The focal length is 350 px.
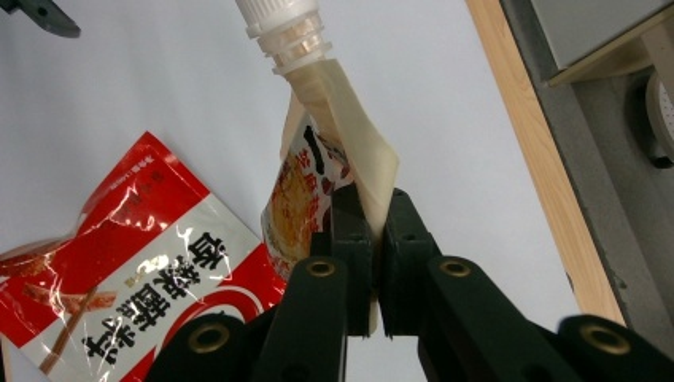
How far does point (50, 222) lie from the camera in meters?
0.246

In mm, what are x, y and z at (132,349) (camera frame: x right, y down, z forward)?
(-141, 110, 238)

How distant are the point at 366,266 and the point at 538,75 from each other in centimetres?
161.6

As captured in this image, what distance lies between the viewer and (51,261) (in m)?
0.222

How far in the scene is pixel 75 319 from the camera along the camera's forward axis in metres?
0.224

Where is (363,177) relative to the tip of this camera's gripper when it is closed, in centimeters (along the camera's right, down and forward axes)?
(-0.2, -1.0, -2.3)

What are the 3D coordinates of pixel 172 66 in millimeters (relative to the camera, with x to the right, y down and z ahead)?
(-144, -109, 302)

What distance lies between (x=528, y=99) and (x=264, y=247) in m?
0.404

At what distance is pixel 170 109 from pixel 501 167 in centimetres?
34.9

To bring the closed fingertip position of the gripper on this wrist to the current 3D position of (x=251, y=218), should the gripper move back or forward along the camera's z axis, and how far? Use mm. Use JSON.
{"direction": "forward", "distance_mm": 180}

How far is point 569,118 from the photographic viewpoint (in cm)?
138.0

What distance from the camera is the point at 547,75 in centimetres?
138.2

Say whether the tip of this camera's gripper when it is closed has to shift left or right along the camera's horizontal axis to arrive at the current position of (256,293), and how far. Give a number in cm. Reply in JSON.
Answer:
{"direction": "left", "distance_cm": 7.3}

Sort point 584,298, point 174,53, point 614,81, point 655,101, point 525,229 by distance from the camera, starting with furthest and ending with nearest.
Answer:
point 614,81 > point 655,101 > point 584,298 > point 525,229 > point 174,53

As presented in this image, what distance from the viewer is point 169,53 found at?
0.998ft

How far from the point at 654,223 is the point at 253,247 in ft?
5.719

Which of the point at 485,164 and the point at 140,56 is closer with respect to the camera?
the point at 140,56

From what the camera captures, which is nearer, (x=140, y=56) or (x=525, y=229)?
(x=140, y=56)

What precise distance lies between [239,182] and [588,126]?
5.235 feet

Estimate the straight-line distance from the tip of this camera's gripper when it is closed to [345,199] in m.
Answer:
0.015

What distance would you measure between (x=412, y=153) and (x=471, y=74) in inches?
5.63

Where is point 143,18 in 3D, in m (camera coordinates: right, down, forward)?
(-0.170, -0.153, 0.304)

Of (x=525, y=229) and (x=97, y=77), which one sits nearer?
(x=97, y=77)

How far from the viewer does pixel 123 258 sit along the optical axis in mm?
241

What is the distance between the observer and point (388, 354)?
303 mm

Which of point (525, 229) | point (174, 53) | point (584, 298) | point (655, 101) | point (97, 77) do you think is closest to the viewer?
point (97, 77)

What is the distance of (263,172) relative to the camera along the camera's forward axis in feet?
1.002
